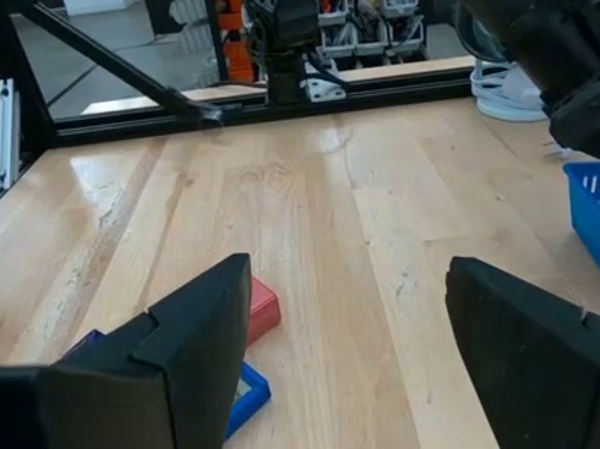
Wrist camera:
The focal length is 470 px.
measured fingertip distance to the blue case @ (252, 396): 207 millimeters.
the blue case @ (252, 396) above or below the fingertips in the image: Below.
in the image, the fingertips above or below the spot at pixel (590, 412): Above.
